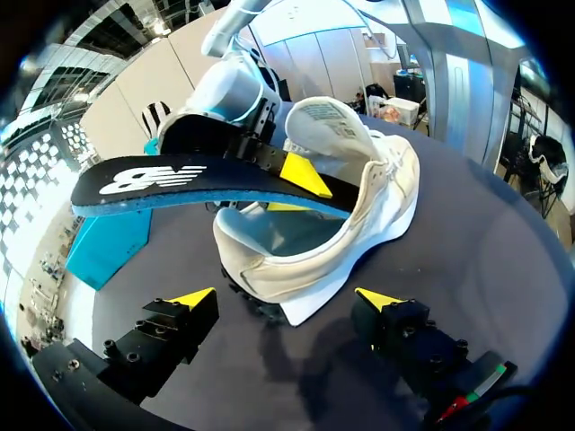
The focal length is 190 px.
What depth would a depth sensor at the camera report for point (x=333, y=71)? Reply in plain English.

Somewhere near 1885 mm.

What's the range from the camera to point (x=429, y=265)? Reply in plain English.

Maybe 158 mm.

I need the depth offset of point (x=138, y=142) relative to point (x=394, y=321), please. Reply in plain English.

1580 mm behind.

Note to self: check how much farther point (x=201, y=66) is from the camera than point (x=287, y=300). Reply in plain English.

1227 mm behind.

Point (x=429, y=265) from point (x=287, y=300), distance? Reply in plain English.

Estimated: 156 mm.

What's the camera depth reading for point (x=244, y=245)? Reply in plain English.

The camera is 121 mm from point (x=244, y=245).

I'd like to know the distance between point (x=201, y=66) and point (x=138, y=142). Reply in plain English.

Around 1150 mm, point to point.

